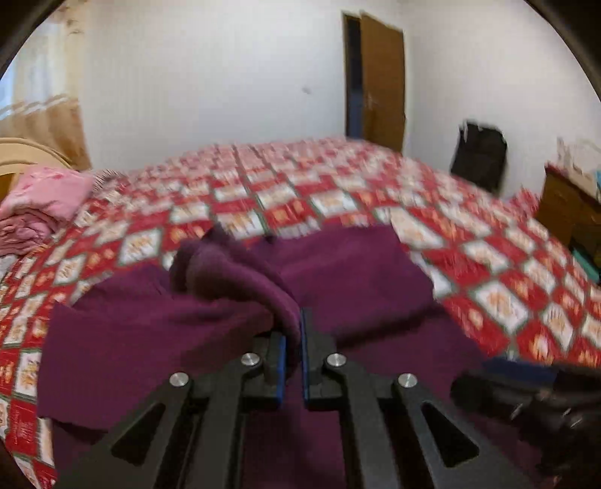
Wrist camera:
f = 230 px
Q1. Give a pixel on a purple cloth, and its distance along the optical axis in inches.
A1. [232, 278], 4.6 in

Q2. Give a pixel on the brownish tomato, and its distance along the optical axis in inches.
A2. This image doesn't seem to have a brownish tomato in it.

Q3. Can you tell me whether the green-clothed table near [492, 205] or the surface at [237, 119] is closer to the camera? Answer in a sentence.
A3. I can't tell, because I don't see any green-clothed table.

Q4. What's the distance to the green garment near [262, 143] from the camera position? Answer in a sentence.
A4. No green garment in view, so I can't say.

